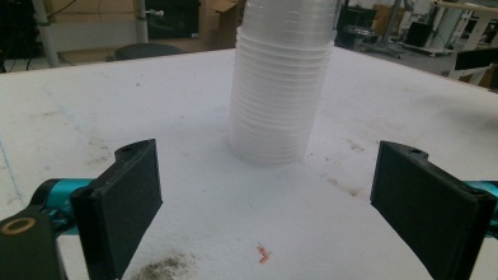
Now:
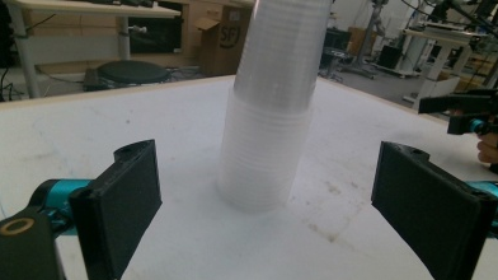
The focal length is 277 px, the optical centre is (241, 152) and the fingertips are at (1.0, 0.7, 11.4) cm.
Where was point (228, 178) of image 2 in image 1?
[238, 135]
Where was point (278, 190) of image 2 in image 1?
[294, 146]
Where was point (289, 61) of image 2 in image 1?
out of view
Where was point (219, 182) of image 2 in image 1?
[229, 138]
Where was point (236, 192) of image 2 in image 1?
[248, 148]
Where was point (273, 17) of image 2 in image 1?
out of view
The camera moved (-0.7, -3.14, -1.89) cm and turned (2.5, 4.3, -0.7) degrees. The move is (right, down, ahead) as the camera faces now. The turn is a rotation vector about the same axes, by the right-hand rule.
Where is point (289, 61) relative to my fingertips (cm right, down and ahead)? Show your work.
Same point in image 1: out of view, so can't triangulate
Estimated depth: about 18.4 cm
Right of the camera = (x - centre x) * depth / focal length = (289 - 241) * 18.4 / 277 = 3.2 cm
Down from the camera = (y - centre y) * depth / focal length = (61 - 152) * 18.4 / 277 = -6.0 cm
From the fingertips = (right, down, depth) - fingertips = (3.2, -6.0, 18.4) - (1.0, 0.7, 11.4) = (2.2, -6.7, 7.0) cm
Between the fingers? no
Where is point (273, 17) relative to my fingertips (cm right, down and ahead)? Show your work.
Same point in image 1: out of view, so can't triangulate
Estimated depth: about 17.5 cm
Right of the camera = (x - centre x) * depth / focal length = (273 - 241) * 17.5 / 277 = 2.0 cm
Down from the camera = (y - centre y) * depth / focal length = (17 - 152) * 17.5 / 277 = -8.5 cm
From the fingertips = (right, down, depth) - fingertips = (2.0, -8.5, 17.5) - (1.0, 0.7, 11.4) = (1.0, -9.2, 6.1) cm
Between the fingers? no
